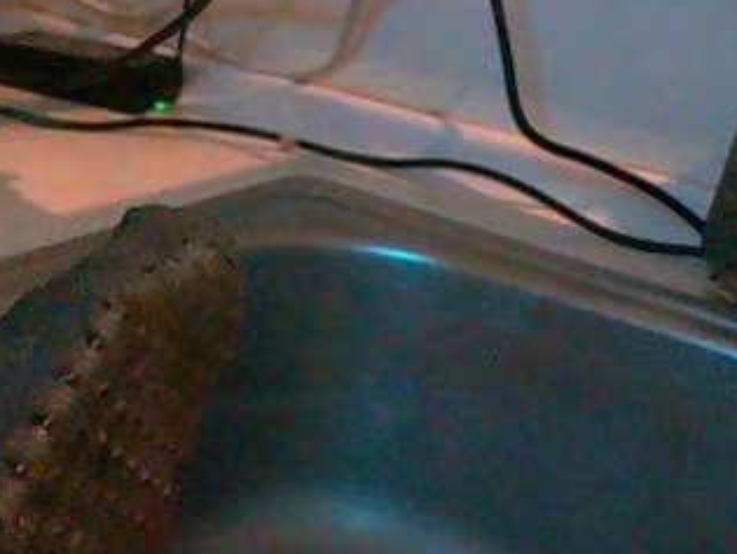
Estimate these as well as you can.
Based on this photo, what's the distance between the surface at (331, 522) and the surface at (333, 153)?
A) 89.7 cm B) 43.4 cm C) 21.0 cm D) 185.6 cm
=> C) 21.0 cm
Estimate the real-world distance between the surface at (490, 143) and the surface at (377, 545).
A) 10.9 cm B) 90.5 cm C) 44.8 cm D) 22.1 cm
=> D) 22.1 cm
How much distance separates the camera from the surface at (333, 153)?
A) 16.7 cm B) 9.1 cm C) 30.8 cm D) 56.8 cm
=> D) 56.8 cm
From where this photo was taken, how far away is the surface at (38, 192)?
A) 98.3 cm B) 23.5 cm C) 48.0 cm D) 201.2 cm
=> C) 48.0 cm
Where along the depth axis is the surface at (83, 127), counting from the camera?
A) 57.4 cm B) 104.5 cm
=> A) 57.4 cm
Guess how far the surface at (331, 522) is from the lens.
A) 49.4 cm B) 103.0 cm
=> A) 49.4 cm
